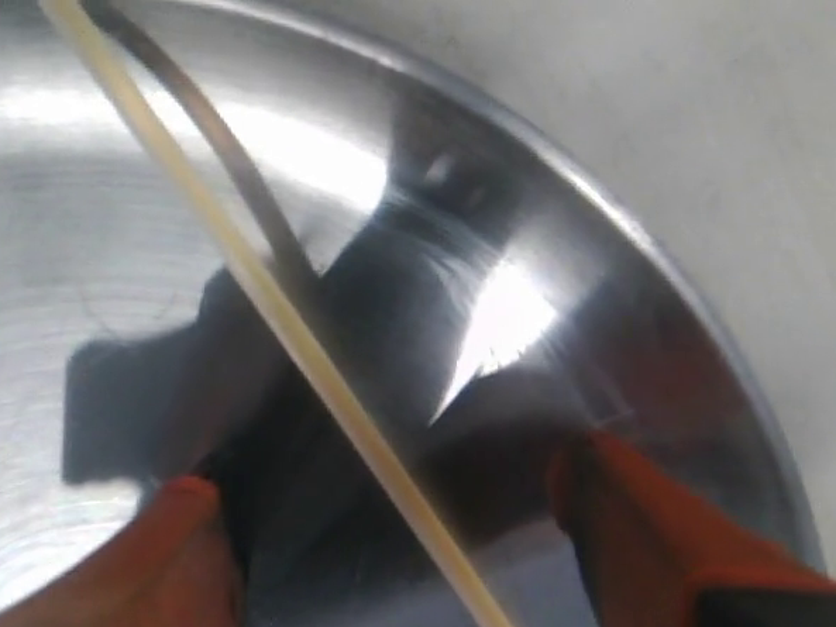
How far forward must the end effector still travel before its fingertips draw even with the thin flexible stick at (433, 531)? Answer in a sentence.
The gripper's remaining advance to be level with the thin flexible stick at (433, 531) is 6 millimeters.
